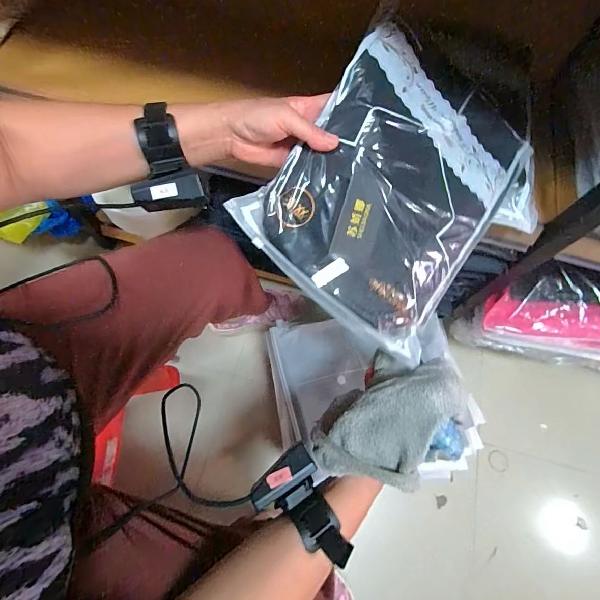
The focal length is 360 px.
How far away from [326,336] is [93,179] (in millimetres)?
467

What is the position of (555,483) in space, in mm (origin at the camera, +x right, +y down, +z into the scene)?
(757, 530, 1076)

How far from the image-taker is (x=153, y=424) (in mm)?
830

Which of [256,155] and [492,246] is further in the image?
[492,246]

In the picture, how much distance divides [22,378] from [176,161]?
21.8cm

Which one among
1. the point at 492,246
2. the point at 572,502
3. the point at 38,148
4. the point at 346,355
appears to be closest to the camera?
the point at 38,148

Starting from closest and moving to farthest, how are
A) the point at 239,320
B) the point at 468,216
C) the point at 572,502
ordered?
the point at 468,216 → the point at 239,320 → the point at 572,502

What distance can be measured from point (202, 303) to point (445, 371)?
1.055 feet

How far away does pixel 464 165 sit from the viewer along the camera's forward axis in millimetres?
401

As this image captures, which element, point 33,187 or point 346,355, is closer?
point 33,187

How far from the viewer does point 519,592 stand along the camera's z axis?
100.8 cm

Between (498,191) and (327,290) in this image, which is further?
(498,191)

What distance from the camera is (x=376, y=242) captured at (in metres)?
0.360

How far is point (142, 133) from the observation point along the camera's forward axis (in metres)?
0.325

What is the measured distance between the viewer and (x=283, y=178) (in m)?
0.361

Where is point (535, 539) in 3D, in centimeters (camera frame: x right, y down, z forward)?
(66.7, 66.2, 104.5)

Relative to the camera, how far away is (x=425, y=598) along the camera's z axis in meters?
1.103

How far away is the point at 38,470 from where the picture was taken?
0.852 ft

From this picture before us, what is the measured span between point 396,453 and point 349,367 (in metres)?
0.342

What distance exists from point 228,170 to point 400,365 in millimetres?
369

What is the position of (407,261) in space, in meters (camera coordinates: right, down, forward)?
(0.116, -0.044, 0.374)

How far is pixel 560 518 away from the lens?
3.425 ft

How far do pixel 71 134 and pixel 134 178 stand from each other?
0.200ft
